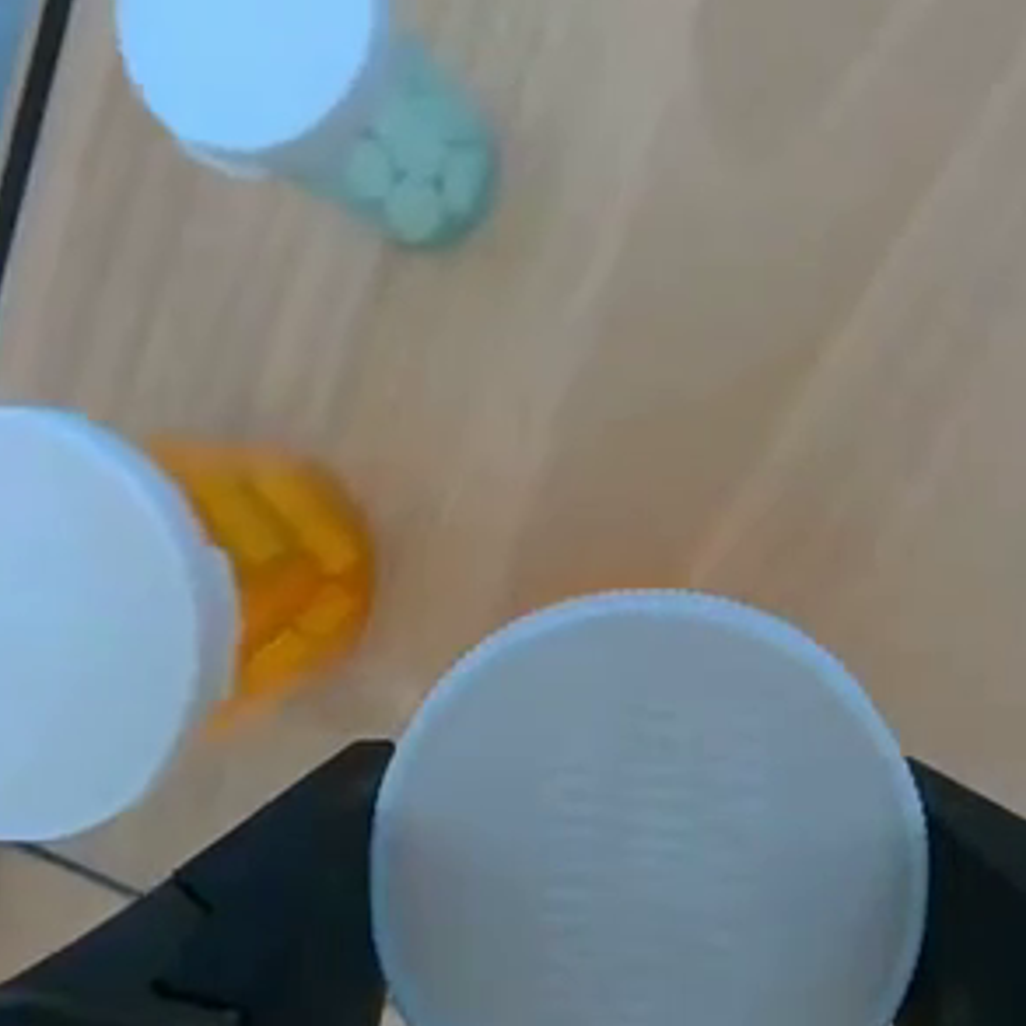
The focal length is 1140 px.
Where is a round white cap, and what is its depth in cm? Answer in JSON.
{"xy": [250, 47], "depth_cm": 10.7}
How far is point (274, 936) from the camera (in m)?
0.069
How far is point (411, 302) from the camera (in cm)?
17.0
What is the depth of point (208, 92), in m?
0.109
